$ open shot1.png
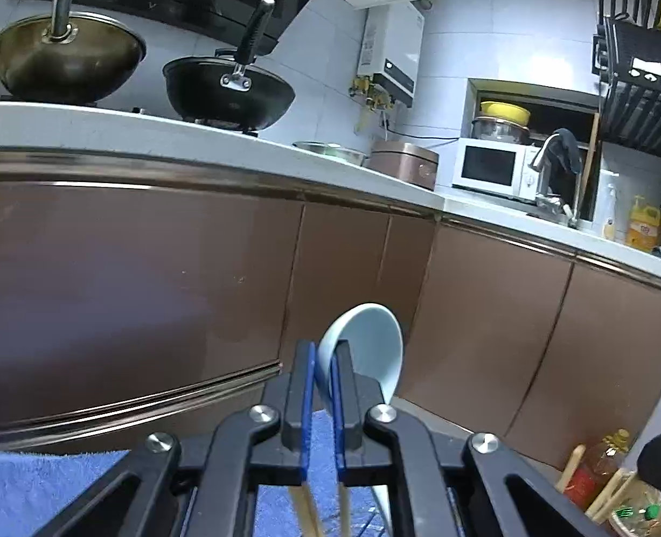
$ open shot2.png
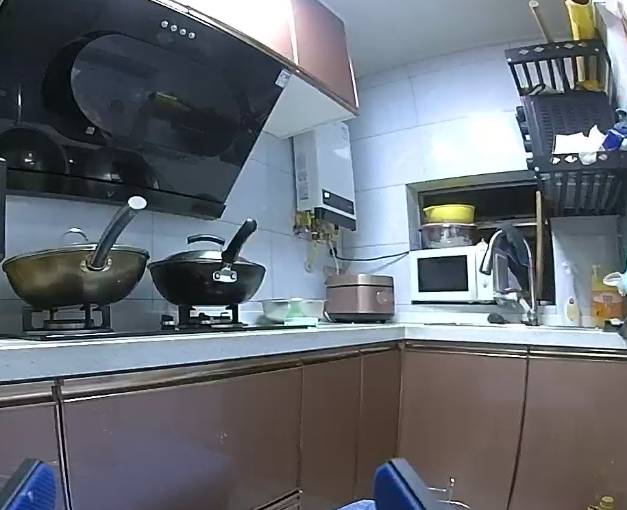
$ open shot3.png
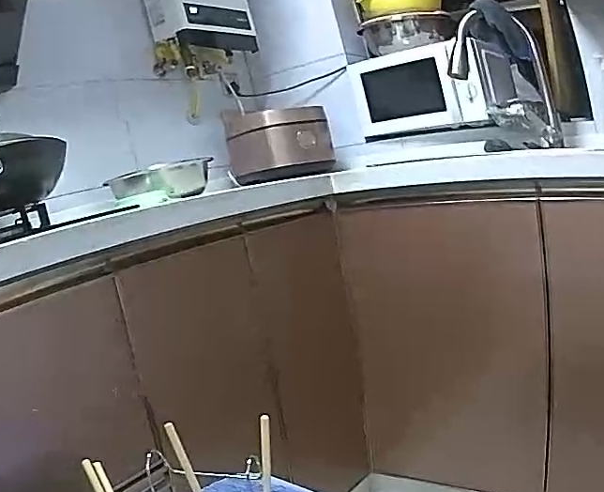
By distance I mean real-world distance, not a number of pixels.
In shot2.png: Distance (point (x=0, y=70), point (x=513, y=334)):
154.5 centimeters
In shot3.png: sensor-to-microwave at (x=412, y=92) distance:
165.7 centimeters
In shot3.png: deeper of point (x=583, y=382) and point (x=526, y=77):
Point (x=526, y=77)
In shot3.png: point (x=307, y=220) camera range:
118.8 centimeters
